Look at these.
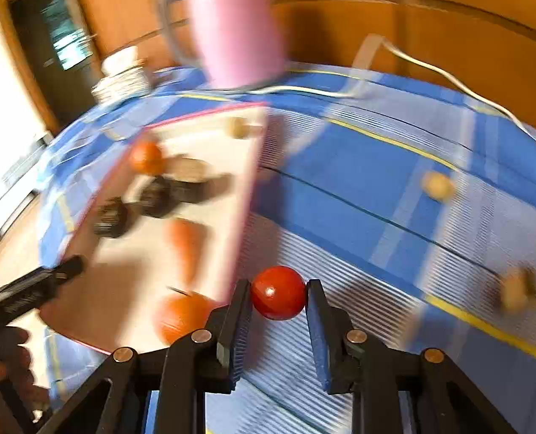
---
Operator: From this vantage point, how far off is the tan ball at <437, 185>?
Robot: roughly 7.4 inches
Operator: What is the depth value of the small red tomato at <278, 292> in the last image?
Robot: roughly 4.3 inches
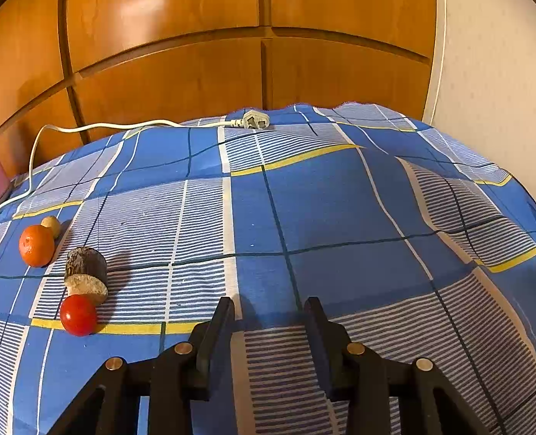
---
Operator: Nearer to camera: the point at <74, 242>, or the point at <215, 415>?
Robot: the point at <215, 415>
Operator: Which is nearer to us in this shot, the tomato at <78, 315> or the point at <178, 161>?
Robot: the tomato at <78, 315>
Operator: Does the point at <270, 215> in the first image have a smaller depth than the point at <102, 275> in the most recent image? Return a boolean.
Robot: false
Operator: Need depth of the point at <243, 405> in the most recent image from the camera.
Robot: roughly 3.2 inches
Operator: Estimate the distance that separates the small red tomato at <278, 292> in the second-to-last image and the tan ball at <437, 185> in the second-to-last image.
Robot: roughly 6.8 inches
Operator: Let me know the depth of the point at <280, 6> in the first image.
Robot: roughly 16.6 inches
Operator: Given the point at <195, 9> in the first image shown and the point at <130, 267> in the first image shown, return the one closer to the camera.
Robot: the point at <130, 267> in the first image shown
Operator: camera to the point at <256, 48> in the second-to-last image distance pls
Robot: roughly 14.1 inches
